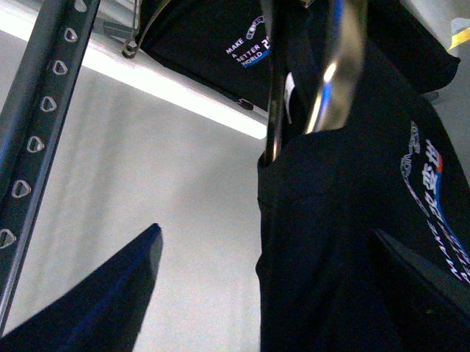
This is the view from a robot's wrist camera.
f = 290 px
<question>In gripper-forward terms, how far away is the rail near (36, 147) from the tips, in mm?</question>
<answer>223 mm</answer>
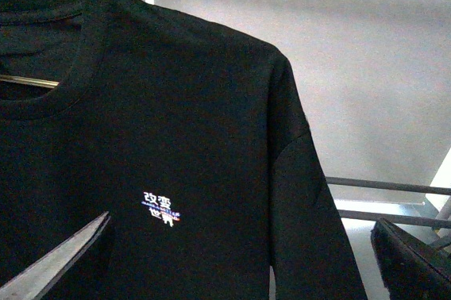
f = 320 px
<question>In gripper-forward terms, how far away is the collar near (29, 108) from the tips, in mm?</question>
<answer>176 mm</answer>
